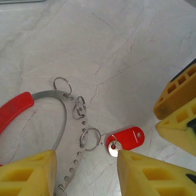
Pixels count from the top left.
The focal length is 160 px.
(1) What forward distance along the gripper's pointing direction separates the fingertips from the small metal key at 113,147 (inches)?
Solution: 2.4
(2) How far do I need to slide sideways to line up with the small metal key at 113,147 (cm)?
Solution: right 2.9
